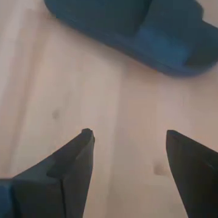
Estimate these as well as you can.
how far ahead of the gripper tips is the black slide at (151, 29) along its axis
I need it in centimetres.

The black slide at (151, 29): 12.1 cm.

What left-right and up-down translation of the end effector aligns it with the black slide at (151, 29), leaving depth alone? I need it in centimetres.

Roughly 2.7 cm to the right and 5.9 cm up.

